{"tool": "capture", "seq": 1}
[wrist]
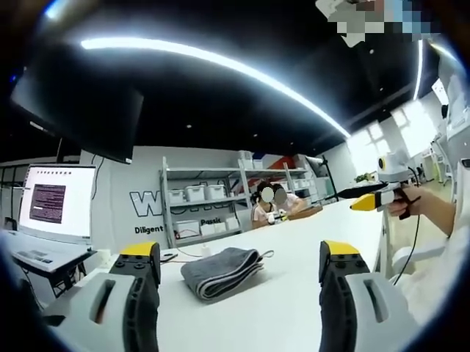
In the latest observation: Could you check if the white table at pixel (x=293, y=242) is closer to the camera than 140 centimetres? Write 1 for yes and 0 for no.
1
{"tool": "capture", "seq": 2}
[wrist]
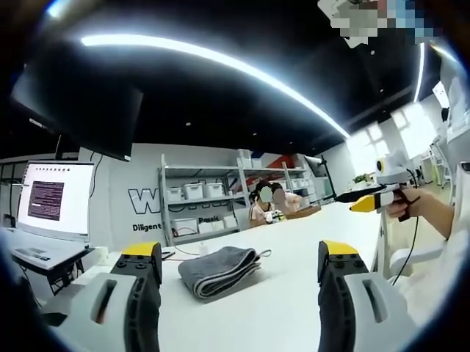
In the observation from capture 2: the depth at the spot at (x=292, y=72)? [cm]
212 centimetres.
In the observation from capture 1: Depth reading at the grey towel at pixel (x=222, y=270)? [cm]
Roughly 30 centimetres.
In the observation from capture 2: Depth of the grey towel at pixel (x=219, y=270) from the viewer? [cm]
Roughly 29 centimetres.
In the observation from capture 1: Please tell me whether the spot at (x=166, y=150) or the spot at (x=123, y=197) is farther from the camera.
The farther one is the spot at (x=166, y=150).
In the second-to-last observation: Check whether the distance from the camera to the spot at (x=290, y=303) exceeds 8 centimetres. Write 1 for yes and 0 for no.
1
